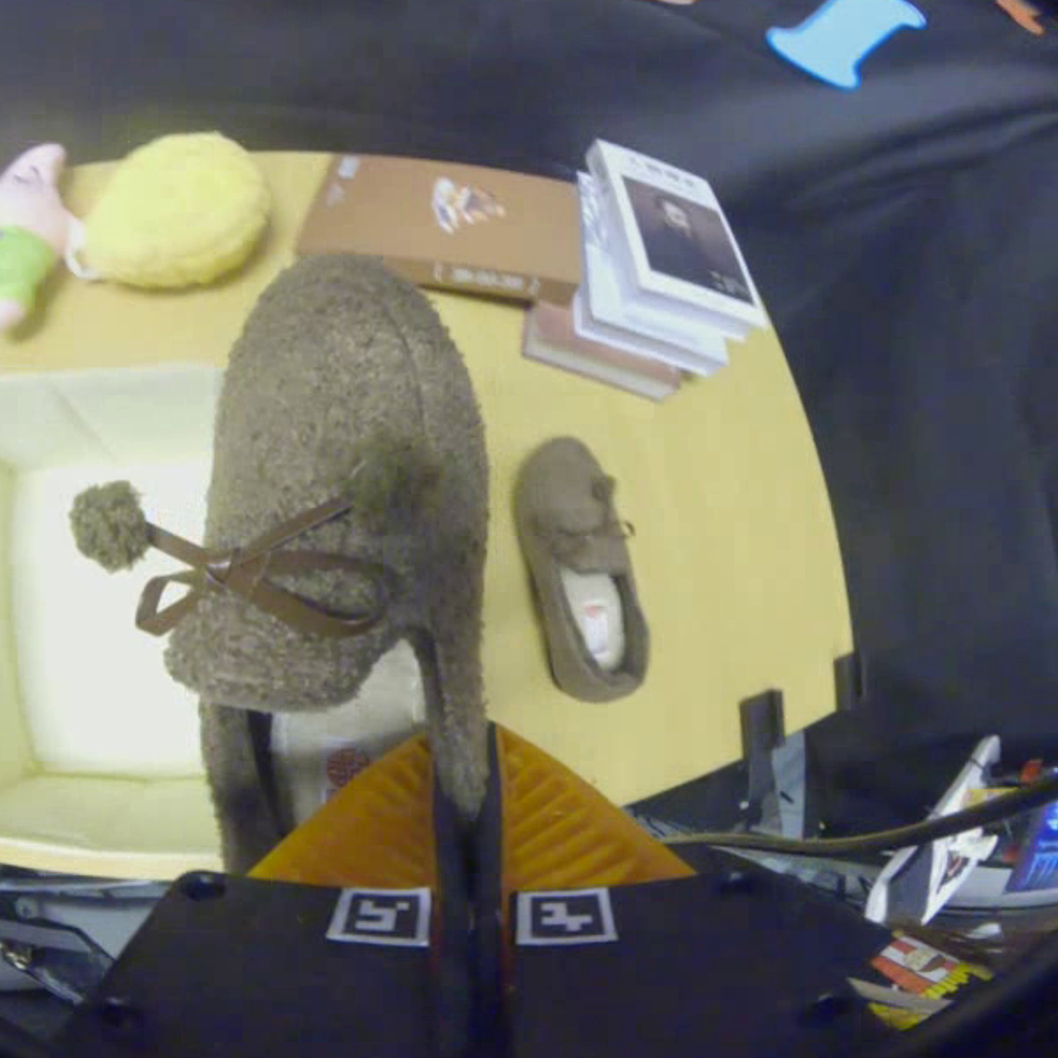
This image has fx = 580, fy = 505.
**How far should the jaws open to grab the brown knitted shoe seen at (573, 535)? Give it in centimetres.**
7 centimetres

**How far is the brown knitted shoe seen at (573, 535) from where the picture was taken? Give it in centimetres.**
41 centimetres

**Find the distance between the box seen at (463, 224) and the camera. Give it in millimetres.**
468 millimetres

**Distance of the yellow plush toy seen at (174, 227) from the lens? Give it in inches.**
14 inches

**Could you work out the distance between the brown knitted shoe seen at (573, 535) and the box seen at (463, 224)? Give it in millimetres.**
340 millimetres

